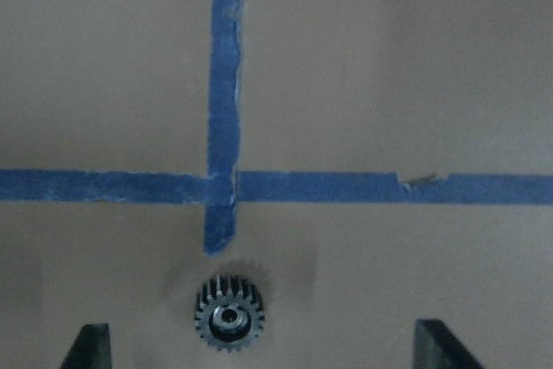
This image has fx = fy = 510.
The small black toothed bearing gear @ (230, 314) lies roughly 1.1 cm from the fingertips.
